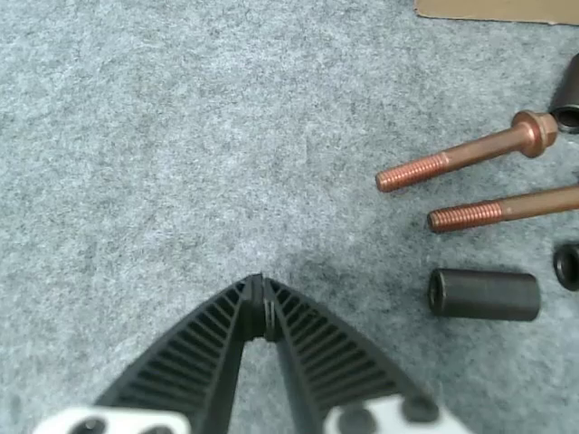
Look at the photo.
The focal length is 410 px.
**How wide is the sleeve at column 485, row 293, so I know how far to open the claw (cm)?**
Roughly 1.7cm.

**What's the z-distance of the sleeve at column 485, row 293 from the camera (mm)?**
Roughly 144mm.

